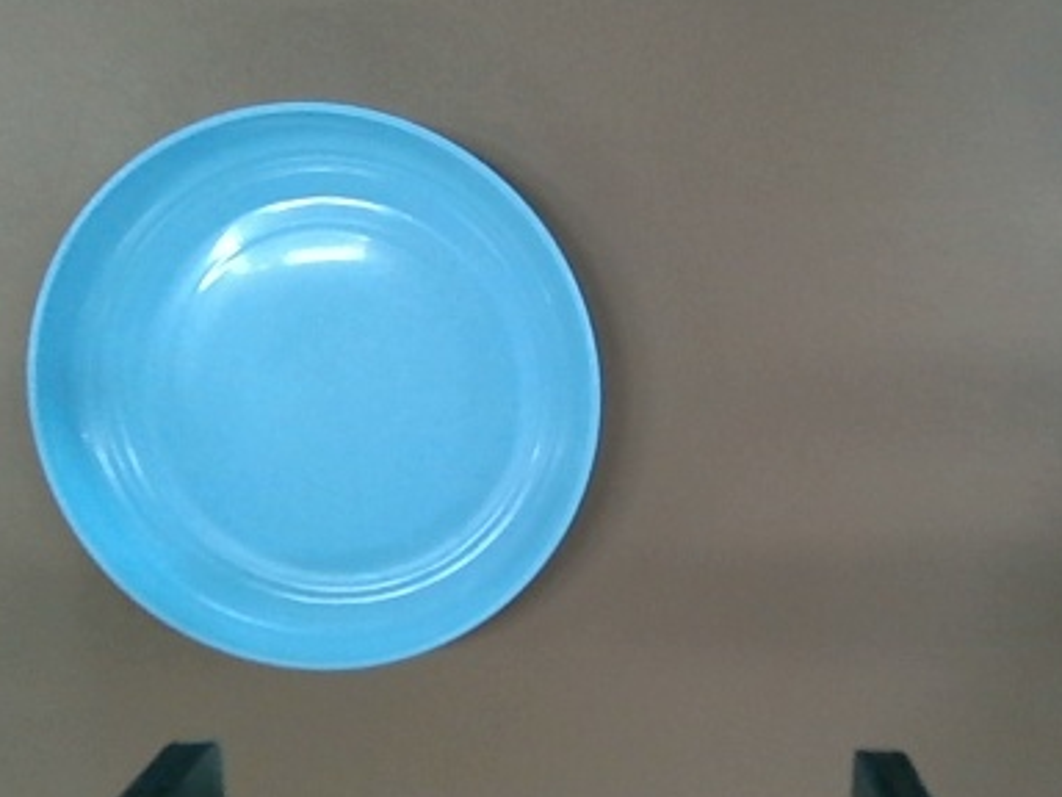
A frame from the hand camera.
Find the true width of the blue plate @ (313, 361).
Approx. 19.9cm.
